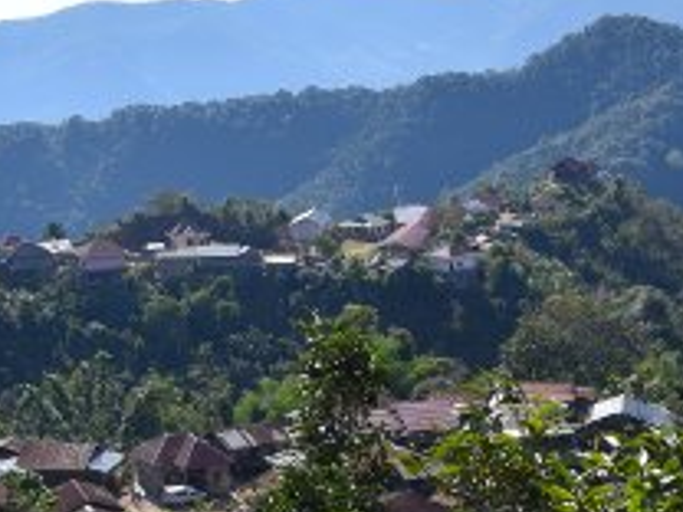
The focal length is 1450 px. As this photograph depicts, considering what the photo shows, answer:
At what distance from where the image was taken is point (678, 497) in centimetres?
350

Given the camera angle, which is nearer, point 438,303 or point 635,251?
point 438,303

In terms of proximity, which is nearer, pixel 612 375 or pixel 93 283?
pixel 612 375

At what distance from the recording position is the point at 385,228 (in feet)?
224

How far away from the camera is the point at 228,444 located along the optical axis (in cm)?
4119

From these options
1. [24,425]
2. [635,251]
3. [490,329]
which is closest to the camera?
[24,425]

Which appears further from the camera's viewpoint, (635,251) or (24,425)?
(635,251)

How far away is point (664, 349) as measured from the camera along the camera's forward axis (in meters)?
49.5

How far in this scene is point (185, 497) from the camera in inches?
1519

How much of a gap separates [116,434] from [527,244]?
81.2 ft

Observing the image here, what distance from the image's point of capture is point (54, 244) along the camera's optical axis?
6052cm

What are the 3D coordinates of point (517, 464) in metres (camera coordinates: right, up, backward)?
(0.44, -0.54, -3.78)

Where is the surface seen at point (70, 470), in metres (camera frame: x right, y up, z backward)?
(-7.11, -5.66, -37.37)

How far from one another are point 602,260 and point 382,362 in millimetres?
56219

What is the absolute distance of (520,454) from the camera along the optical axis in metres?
3.80

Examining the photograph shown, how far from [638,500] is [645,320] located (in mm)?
50432

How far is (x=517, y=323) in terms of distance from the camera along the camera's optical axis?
174ft

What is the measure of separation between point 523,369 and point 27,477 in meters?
17.5

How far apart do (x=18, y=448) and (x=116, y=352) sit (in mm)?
11468

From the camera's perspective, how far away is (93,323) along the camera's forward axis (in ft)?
170

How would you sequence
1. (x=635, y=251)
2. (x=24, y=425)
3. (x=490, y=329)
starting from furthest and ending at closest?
1. (x=635, y=251)
2. (x=490, y=329)
3. (x=24, y=425)

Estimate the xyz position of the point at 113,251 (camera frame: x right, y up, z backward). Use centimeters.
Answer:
(-929, 22, -5852)

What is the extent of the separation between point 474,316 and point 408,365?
353 inches
